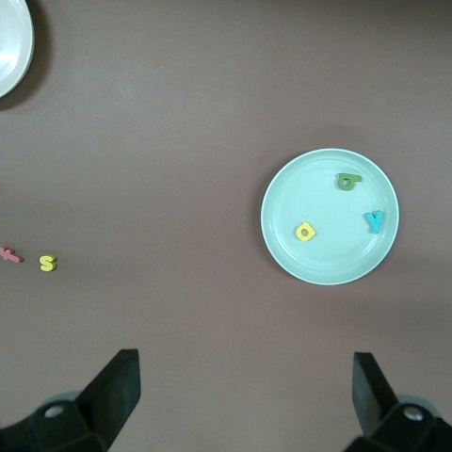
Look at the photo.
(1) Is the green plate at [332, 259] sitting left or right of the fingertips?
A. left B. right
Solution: B
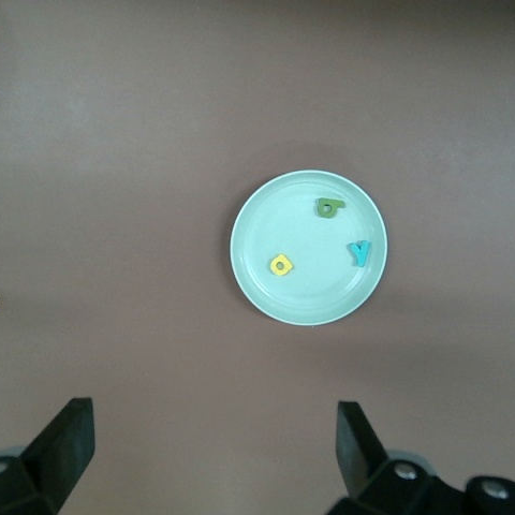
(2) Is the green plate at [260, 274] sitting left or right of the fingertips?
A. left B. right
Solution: B
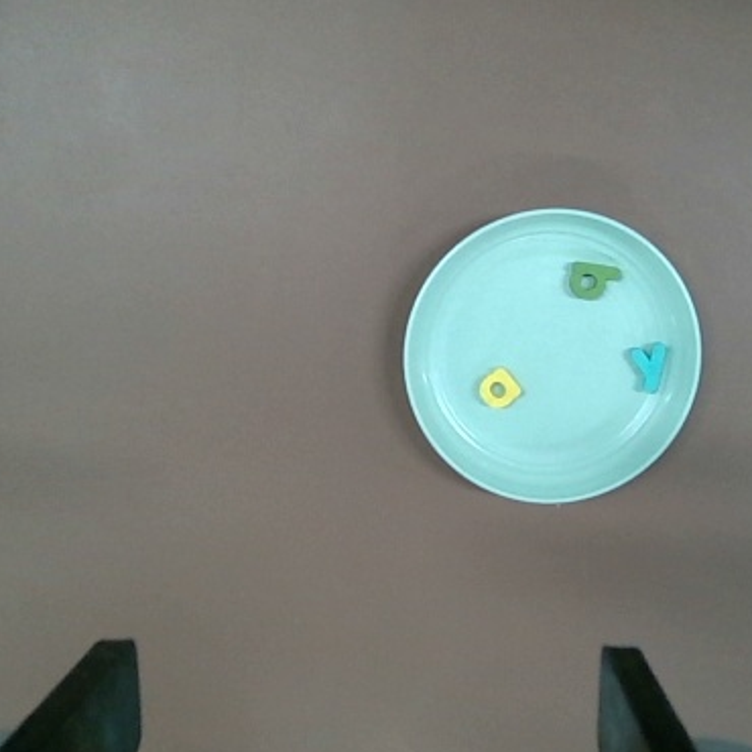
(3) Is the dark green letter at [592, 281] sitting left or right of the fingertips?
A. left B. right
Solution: B
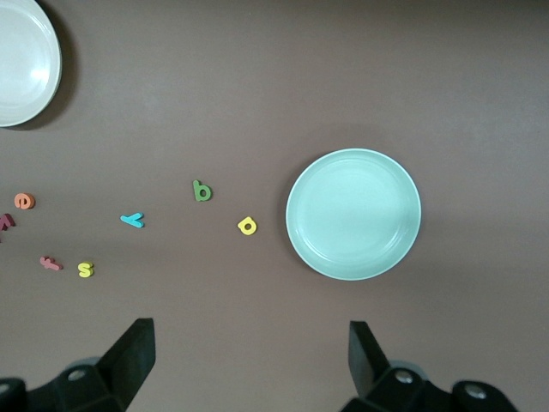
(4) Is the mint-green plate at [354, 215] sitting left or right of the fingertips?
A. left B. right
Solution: B
